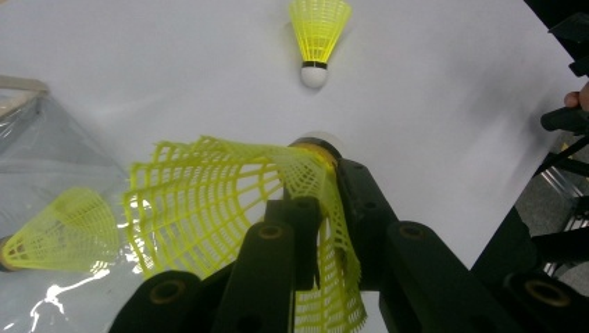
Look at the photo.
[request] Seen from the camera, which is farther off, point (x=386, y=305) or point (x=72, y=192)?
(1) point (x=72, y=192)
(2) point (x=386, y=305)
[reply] 1
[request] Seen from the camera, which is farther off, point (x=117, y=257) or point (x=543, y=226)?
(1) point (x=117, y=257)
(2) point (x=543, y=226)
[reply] 2
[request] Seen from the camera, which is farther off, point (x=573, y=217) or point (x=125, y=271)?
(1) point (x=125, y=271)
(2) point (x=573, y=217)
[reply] 2
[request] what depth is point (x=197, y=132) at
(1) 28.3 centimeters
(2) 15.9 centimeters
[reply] 1
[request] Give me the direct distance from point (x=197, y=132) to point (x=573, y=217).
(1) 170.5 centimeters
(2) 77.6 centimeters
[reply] 1
